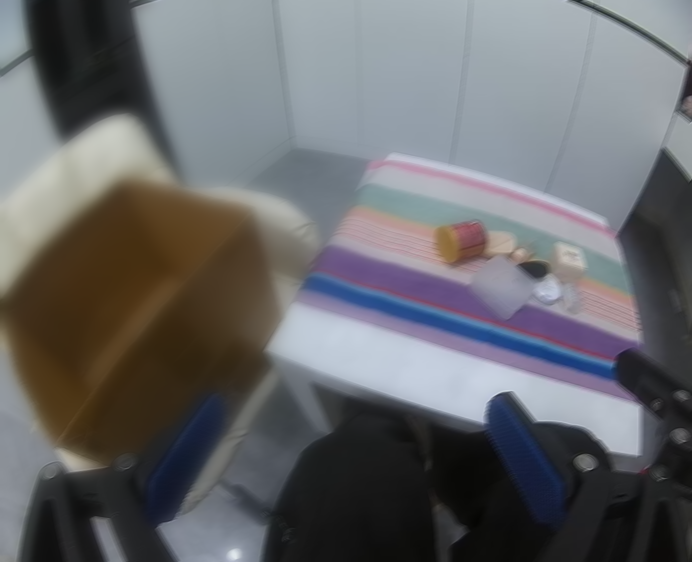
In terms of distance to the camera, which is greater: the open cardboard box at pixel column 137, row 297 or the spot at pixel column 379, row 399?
The open cardboard box at pixel column 137, row 297.
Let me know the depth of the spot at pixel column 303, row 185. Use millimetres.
1435 mm.
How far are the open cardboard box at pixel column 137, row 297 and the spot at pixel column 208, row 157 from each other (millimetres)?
935 mm.
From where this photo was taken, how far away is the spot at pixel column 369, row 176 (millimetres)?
633 mm.
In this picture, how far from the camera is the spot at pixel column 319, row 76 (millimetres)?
1297 mm.
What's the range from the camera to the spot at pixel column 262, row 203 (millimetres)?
460 mm.
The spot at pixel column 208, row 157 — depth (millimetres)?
1187 mm.
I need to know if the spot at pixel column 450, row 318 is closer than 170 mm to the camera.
No.
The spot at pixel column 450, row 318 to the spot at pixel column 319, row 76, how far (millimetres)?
1417 mm.
